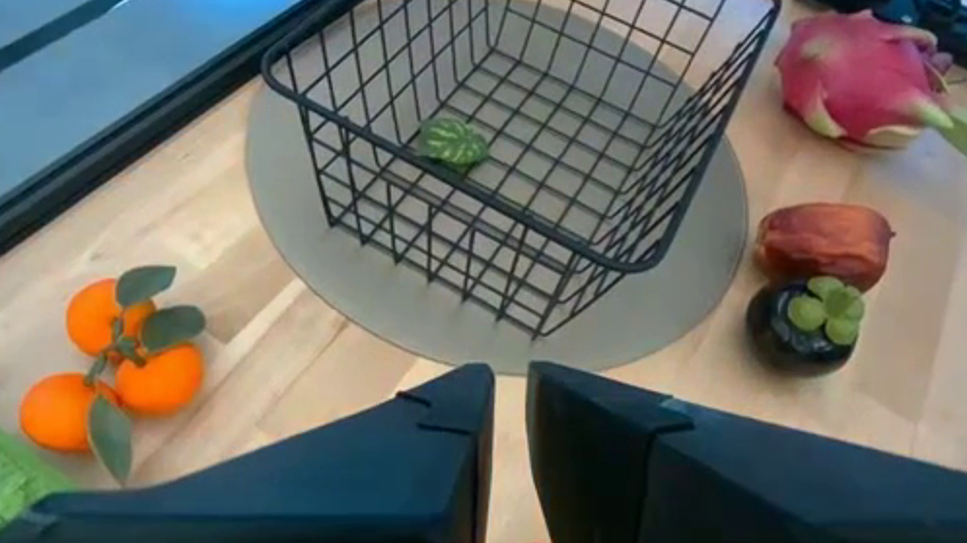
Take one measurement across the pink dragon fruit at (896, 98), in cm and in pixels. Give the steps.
Physical size: about 9.1 cm
Opposite edges: (887, 146), (910, 25)
Apparent size = sqrt((910 - 887)^2 + (146 - 25)^2) = 123 px
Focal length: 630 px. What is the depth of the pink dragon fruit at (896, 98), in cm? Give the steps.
Distance = focal length * physical size / apparent size = 630 * 9.1 / 123 = 46.6 cm
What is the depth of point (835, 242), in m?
0.399
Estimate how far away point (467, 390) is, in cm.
7.9
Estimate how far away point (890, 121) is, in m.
0.483
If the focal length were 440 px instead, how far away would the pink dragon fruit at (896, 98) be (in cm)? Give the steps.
Distance = focal length * physical size / apparent size = 440 * 9.1 / 123 = 32.6 cm
